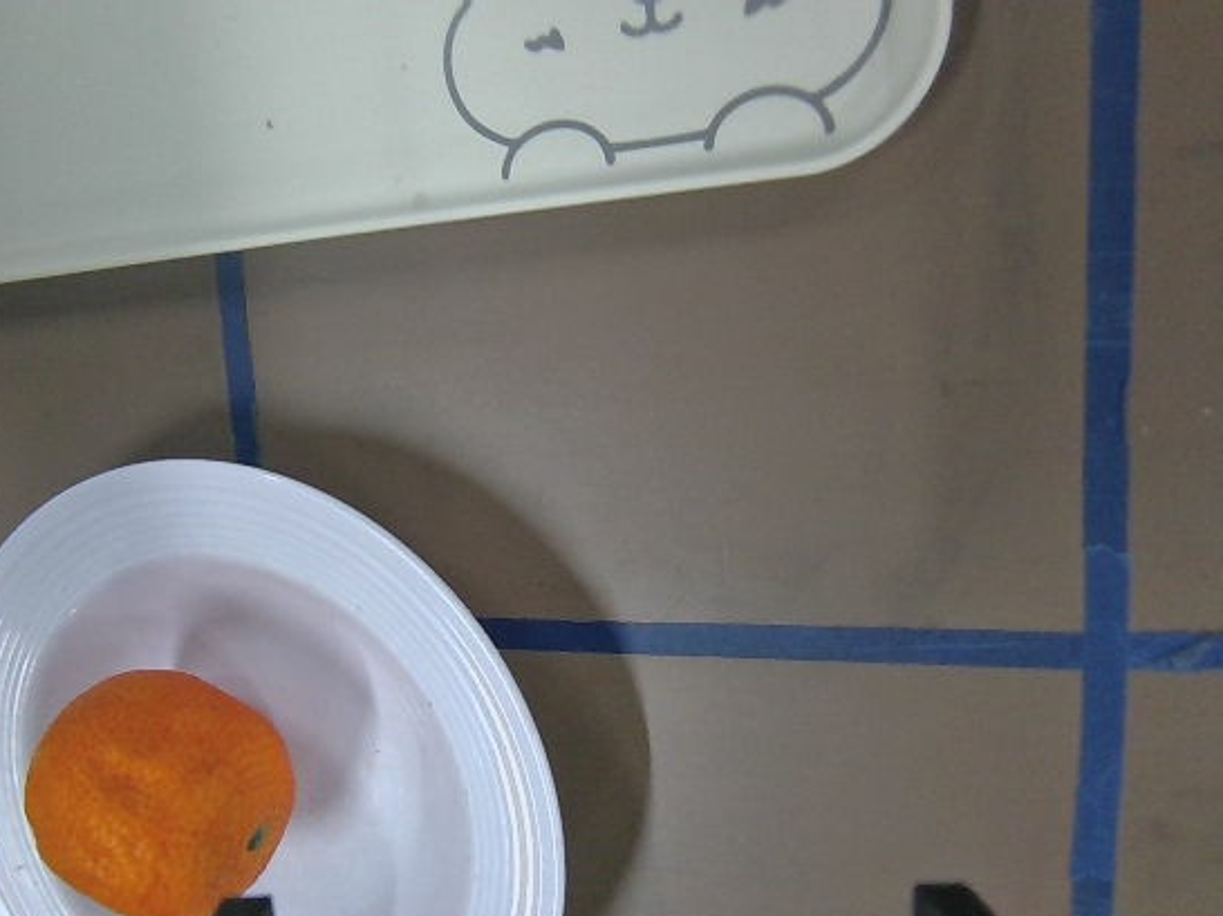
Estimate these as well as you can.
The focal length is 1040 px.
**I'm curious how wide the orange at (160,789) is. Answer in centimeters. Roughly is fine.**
Roughly 7 cm.

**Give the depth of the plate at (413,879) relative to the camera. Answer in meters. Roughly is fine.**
Roughly 0.33 m.

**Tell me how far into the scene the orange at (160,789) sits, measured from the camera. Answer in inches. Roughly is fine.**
Roughly 11 in.

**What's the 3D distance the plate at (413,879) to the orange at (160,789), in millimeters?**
Roughly 92 mm.

